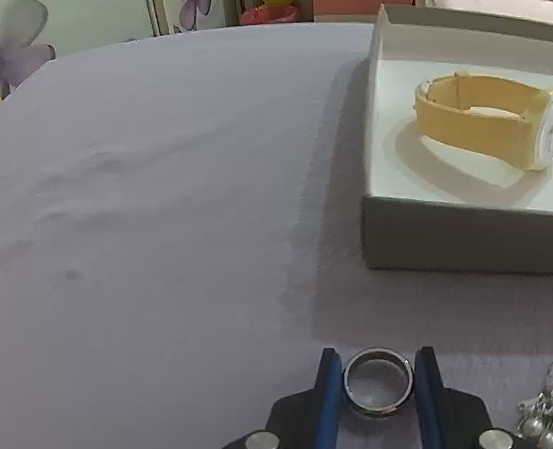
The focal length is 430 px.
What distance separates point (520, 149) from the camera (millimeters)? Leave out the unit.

156

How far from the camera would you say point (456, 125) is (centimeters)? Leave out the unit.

17.5

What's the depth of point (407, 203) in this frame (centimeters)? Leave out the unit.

12.5

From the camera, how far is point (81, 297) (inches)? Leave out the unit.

6.6

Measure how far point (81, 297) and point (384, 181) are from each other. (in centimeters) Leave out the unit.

14.1

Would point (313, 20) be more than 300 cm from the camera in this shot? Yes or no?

no

